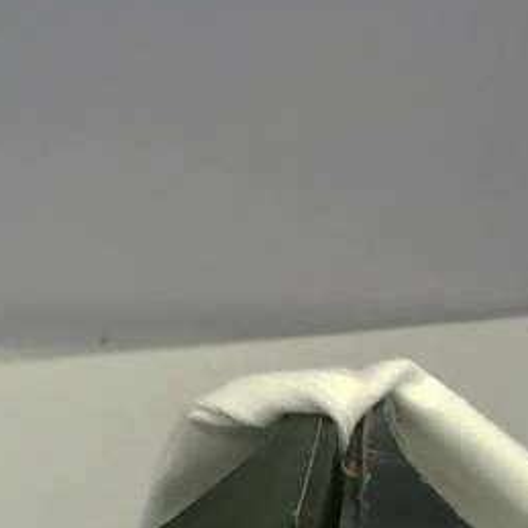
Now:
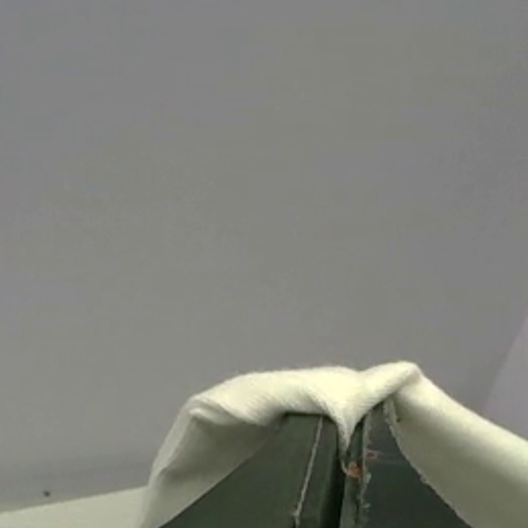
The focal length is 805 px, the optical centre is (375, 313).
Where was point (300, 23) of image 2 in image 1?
out of view
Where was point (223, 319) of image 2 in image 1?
[300, 197]
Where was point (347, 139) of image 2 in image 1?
[465, 2]
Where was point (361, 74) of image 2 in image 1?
out of view
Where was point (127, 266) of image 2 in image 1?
[200, 129]
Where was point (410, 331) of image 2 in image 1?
[500, 227]
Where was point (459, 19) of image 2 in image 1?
out of view
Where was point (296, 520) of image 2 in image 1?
on the gripper
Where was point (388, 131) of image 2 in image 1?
out of view
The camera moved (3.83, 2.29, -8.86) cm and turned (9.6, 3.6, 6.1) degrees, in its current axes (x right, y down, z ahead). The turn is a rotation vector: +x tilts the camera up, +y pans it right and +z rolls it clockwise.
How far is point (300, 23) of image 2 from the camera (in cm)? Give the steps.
In image 1: out of view, so can't triangulate
Depth: about 70.4 cm
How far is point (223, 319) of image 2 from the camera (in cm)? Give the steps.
In image 1: (300, 197)
Lens distortion: small
With the camera's turn undone = (300, 197) rotated by (-9.6, -3.6, -6.1) degrees = (245, 343)
Parallax in y = 343 - 319 = 24 px
Pixels from centre = 343 - 313 = 30 px
Depth = (focal length * move down - pixels from centre * move ahead) / parallax = (805 * 2.29 - 30 * (-8.86)) / 24 = (1843.45 - (-265.8)) / 24 = 2109.25 / 24 = 87.9 cm
